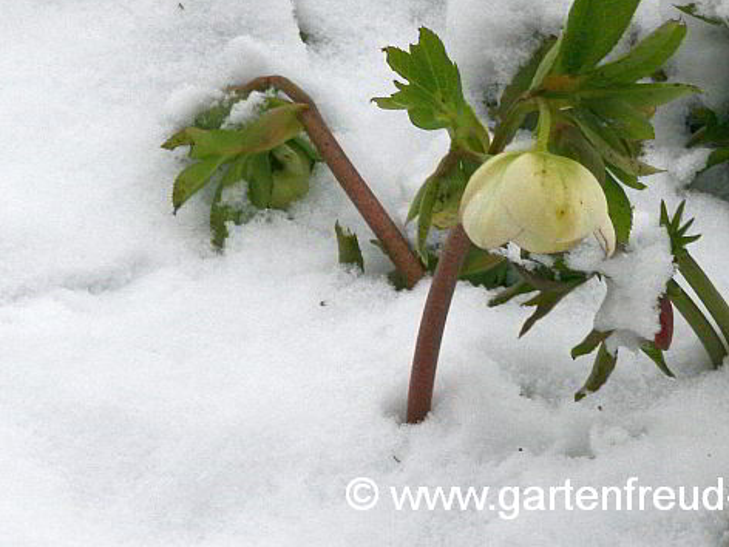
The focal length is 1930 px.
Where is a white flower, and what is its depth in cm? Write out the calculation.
Pixel: (535, 204)
Endpoints: (462, 195), (607, 212)
Size in pixels = √((607 - 462)² + (212 - 195)²) = 146 px
True size ≈ 5.0 cm
Depth = focal length × true size / size in pixels = 1930 × 5.0 / 146 = 66.1 cm
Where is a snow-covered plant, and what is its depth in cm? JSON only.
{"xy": [556, 166], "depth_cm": 66.8}
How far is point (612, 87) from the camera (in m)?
0.724
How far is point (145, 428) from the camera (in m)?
0.802
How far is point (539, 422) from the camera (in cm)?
82.3
